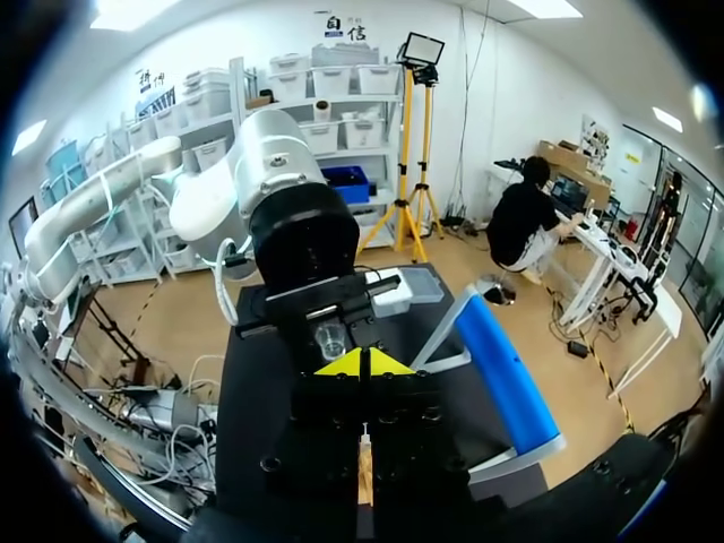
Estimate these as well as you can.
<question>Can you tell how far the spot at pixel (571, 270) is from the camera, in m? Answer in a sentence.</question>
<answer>It's roughly 1.945 m from the lens.</answer>
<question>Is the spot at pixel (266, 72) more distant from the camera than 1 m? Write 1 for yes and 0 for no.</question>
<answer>1</answer>
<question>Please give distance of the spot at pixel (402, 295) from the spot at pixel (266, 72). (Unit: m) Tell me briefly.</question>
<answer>2.131 m or so.</answer>
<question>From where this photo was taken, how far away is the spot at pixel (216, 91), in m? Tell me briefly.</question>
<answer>About 1.152 m from the camera.</answer>
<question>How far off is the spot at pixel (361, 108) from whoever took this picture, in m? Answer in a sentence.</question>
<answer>It's 1.616 m away.</answer>
